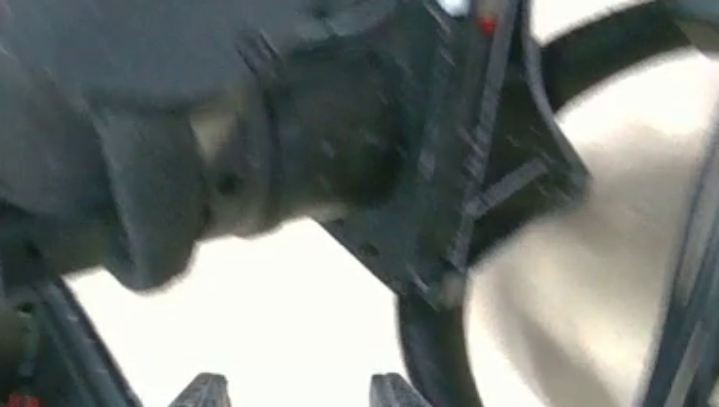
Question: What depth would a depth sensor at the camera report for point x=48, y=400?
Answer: ~43.3 cm

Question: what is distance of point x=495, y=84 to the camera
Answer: ~22.4 cm

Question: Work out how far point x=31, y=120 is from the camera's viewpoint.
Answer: ~13.2 cm

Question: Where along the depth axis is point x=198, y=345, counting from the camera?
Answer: ~39.6 cm

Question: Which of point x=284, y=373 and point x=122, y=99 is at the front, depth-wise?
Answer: point x=122, y=99

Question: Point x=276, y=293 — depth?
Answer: ~37.7 cm

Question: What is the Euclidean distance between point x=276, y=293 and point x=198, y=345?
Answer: ~5.2 cm

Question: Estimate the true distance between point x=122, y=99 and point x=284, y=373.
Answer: ~25.5 cm

